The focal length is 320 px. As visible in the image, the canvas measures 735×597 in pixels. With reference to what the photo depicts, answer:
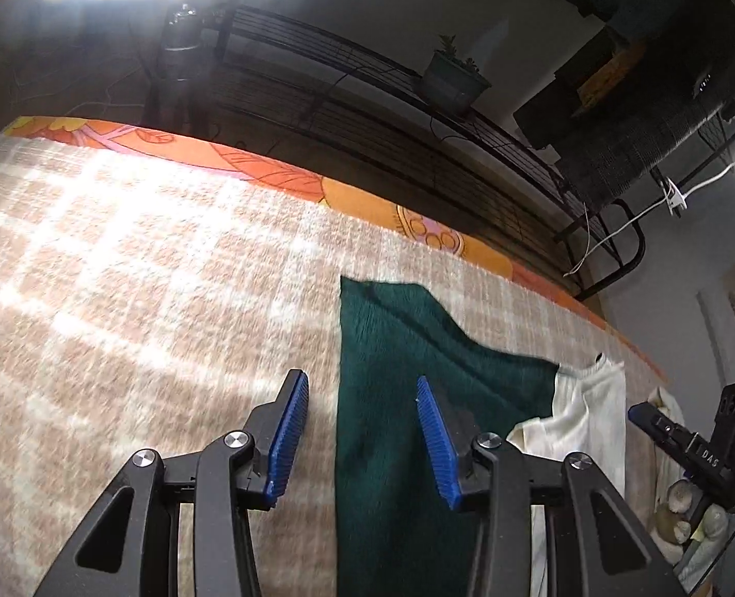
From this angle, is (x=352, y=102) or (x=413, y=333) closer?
(x=413, y=333)

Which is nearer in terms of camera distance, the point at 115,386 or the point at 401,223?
the point at 115,386

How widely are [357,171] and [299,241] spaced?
24.55 inches

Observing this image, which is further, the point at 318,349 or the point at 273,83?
the point at 273,83

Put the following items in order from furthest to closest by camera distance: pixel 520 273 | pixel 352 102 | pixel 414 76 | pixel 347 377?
pixel 352 102 > pixel 414 76 > pixel 520 273 > pixel 347 377

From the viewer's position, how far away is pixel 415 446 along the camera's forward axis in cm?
12.1

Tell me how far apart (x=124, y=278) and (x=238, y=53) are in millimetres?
1041

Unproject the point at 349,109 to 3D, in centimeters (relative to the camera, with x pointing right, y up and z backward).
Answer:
(-5.2, 56.2, -82.3)

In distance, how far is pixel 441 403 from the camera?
0.098m

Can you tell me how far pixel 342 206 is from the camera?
181 mm

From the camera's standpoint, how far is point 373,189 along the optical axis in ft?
2.327

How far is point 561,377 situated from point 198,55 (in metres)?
0.322

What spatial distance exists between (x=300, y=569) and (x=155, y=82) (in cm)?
26.6

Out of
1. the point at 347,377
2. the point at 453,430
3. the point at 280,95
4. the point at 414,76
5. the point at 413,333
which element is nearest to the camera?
the point at 453,430

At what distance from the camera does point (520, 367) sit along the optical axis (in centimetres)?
16.9

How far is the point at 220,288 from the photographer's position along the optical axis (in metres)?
0.126

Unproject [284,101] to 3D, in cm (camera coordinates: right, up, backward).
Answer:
(-21.8, 52.4, -70.9)

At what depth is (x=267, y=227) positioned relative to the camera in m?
0.150

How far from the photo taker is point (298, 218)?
6.34 inches

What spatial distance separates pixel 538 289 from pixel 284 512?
0.243 metres

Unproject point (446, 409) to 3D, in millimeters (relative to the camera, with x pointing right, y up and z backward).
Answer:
(25, -35, -95)

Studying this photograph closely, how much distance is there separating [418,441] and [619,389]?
0.740ft

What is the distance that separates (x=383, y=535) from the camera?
98 mm
